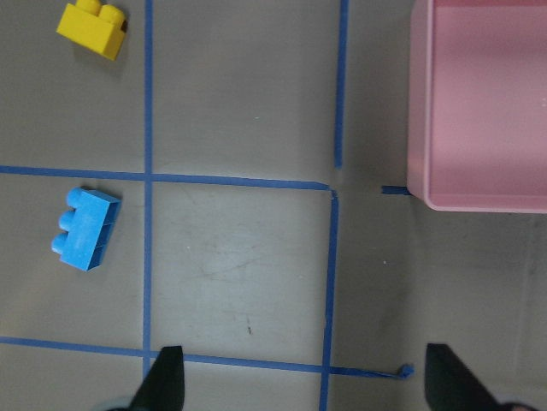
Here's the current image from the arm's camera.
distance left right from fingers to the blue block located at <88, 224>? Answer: left by 9.7 inches
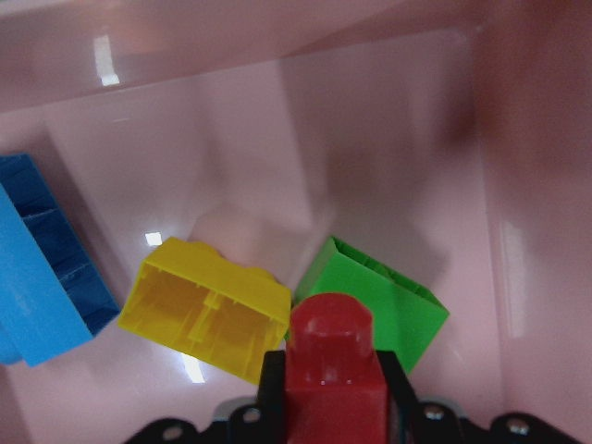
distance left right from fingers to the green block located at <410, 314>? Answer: right by 1.5 inches
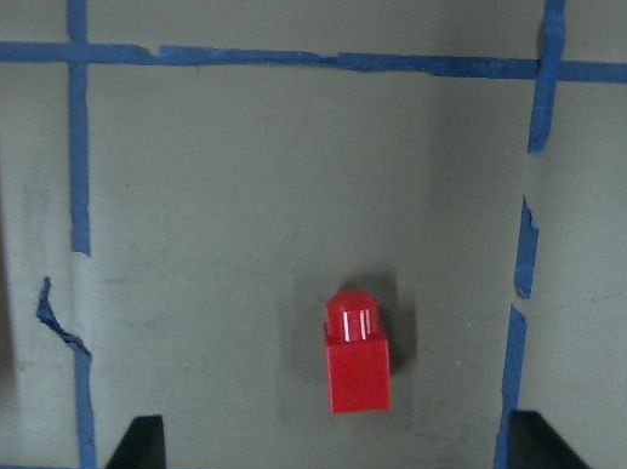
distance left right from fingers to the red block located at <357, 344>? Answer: right by 0.8 inches
